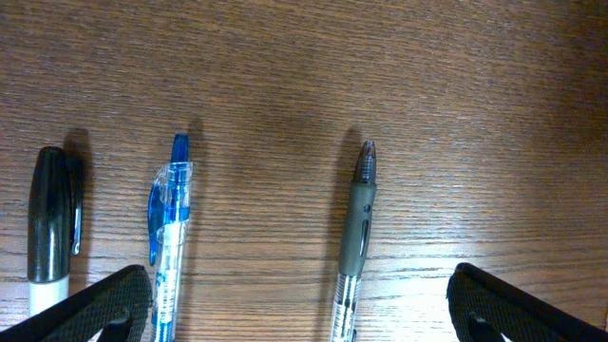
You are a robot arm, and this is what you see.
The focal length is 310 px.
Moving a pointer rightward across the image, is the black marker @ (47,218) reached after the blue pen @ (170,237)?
no
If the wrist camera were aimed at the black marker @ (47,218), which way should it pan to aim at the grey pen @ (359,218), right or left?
right
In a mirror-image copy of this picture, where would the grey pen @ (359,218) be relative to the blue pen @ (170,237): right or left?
left
